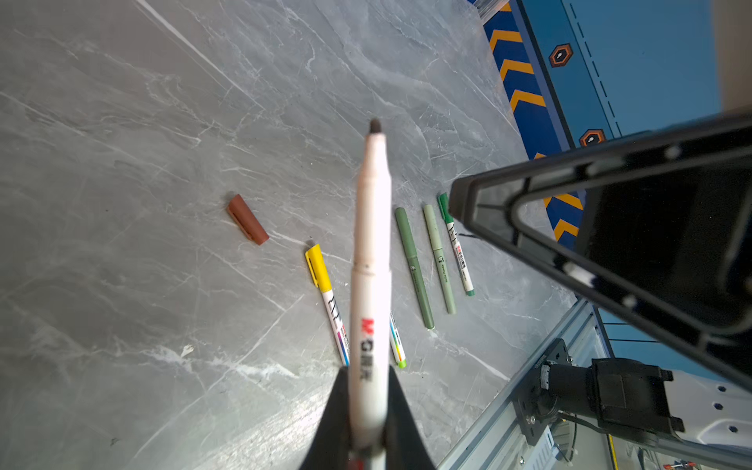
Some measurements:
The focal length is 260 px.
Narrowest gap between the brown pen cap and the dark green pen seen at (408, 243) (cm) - 15.7 cm
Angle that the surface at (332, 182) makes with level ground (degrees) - 0°
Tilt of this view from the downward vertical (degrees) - 40°
